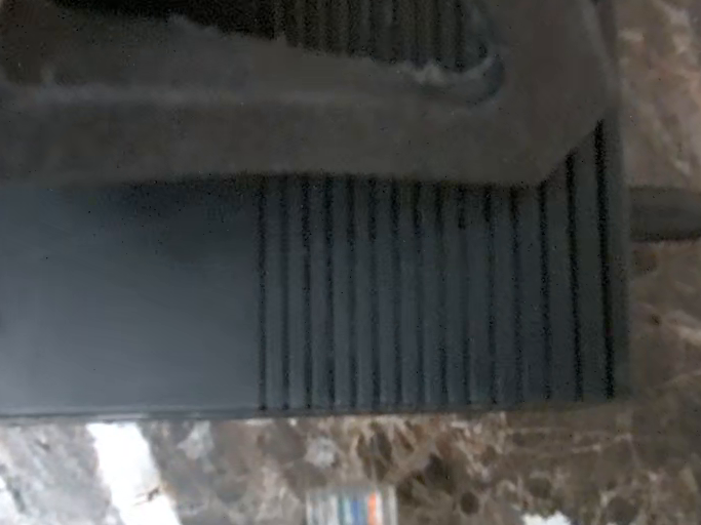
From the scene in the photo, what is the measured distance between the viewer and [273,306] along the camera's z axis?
3.49 inches

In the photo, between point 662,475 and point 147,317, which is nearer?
point 147,317

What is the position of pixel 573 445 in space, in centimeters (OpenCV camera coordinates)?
(3.8, 3.0, 11.5)

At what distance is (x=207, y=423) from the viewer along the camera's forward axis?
11.5cm

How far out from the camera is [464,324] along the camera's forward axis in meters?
0.090

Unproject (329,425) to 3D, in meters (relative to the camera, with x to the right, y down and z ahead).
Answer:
(-0.003, 0.026, 0.115)

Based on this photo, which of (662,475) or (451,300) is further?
(662,475)

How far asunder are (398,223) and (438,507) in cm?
4.9

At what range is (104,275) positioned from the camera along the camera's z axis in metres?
0.088

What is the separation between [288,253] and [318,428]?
0.037 meters

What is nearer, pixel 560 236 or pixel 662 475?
pixel 560 236

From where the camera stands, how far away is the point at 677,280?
0.400 ft

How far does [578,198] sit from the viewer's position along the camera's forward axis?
0.093 meters

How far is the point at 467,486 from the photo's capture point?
11.3cm

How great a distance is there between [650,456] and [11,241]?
0.339 ft

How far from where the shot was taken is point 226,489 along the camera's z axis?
0.369ft

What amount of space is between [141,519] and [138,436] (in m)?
0.013
